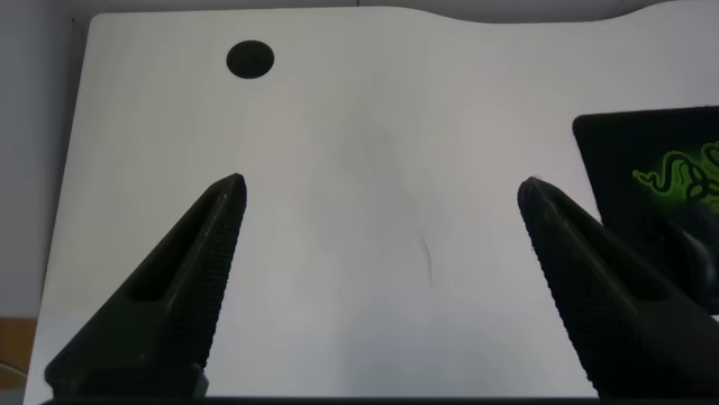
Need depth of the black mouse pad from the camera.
about 43.6 centimetres
